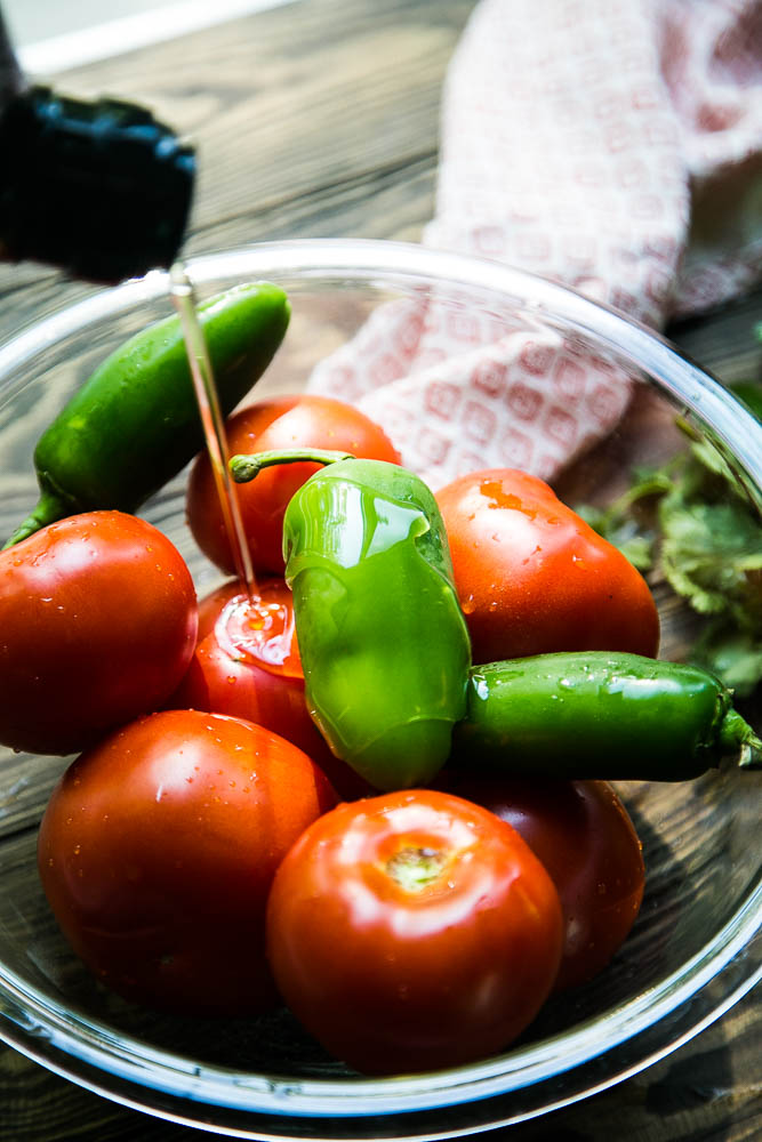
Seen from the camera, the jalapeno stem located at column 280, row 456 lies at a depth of 0.391 m.
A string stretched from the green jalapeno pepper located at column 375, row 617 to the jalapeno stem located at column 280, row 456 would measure 0.059 m.
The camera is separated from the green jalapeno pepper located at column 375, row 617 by 0.350 m.
